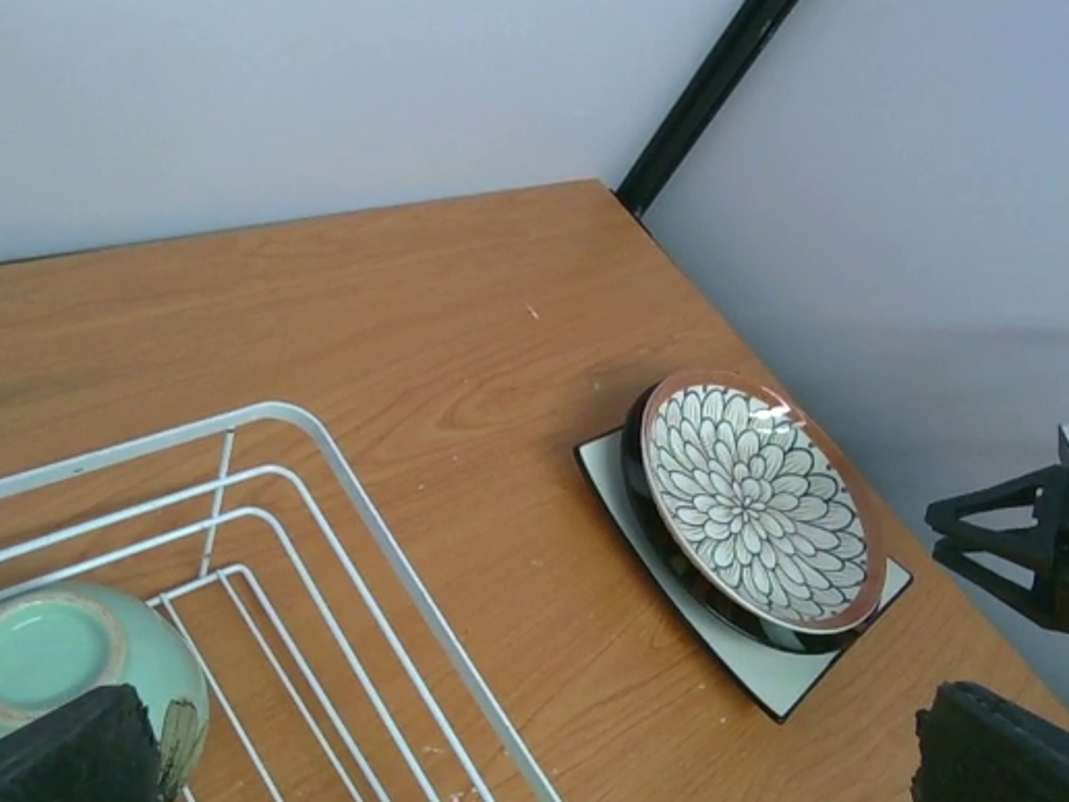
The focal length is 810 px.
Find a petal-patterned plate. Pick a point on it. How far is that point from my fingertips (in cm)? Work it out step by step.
Where the fingertips would meet: at (531, 736), depth ≈ 9.5 cm
Petal-patterned plate: at (763, 510), depth ≈ 58.2 cm
Ahead = object depth − fingertip depth = 58.2 − 9.5 = 48.7 cm
Right of the fingertips ≈ 17.4 cm
Down from the fingertips ≈ 1.6 cm
Distance = √(ahead² + right² + down²) = √(48.7² + 17.4² + 1.6²) = 51.7 cm
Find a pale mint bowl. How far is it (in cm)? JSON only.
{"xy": [21, 655], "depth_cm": 29.2}
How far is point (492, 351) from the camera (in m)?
0.597
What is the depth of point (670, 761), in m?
0.467
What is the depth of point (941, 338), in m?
0.700
